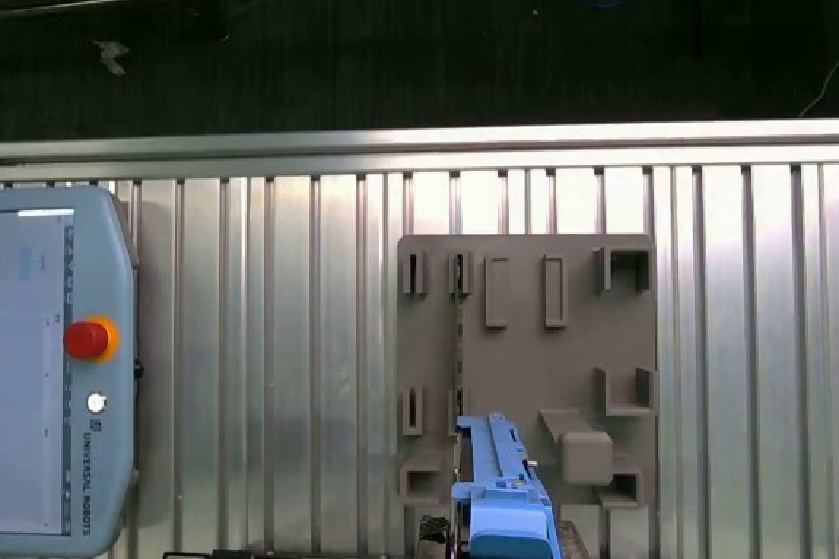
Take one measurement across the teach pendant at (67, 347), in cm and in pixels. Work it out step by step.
Physical size ≈ 29.3 cm
Edge pixels: (67, 187), (67, 558)
Size in pixels = 558 - 187 = 371 px
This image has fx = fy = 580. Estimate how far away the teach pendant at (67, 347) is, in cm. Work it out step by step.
Depth = focal length × physical size / size in pixels = 580 × 29.3 / 371 = 45.8 cm
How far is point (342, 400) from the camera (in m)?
0.482
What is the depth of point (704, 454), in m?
0.466
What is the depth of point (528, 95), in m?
1.317
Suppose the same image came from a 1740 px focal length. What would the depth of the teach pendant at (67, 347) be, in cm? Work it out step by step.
Depth = focal length × physical size / size in pixels = 1740 × 29.3 / 371 = 137.4 cm
